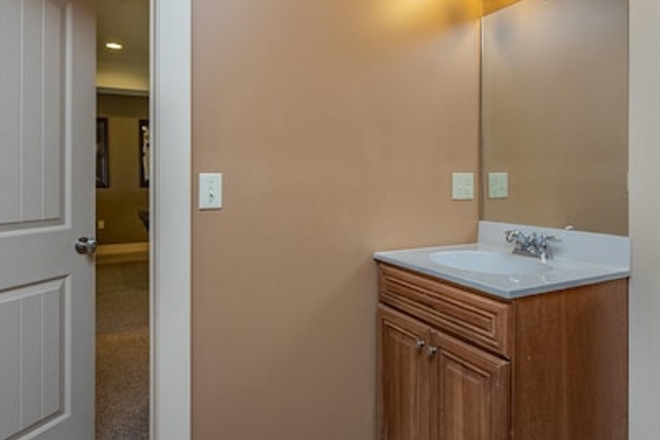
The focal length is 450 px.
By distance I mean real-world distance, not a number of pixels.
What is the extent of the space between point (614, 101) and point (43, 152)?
1.99m

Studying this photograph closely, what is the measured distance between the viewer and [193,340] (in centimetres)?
148

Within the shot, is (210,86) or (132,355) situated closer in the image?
(210,86)

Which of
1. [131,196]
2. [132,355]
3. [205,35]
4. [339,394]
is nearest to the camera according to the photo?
[205,35]

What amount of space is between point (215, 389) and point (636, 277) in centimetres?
137

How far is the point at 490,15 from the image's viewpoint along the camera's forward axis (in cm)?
188

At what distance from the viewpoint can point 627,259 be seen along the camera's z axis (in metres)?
1.39

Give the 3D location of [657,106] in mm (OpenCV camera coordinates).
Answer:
(965, -335, 1280)

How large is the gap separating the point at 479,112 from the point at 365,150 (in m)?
0.60

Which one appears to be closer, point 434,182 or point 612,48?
point 612,48

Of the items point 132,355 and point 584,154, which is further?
point 132,355

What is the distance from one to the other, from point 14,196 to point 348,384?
4.46 ft

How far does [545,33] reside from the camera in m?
1.69

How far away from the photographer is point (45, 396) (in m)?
1.75

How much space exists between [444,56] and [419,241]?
781 mm

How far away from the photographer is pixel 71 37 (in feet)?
5.83

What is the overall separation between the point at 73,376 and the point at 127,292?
3.08 metres

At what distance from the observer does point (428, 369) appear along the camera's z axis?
1.48 metres

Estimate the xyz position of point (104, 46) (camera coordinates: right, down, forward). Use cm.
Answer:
(-233, -181, 480)

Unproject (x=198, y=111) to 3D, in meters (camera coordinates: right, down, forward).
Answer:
(-0.41, -0.34, 1.44)

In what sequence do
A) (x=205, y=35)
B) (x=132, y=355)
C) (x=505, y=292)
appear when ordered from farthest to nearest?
1. (x=132, y=355)
2. (x=205, y=35)
3. (x=505, y=292)

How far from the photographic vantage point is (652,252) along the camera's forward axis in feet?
4.28

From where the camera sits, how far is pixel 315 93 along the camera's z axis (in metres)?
1.63
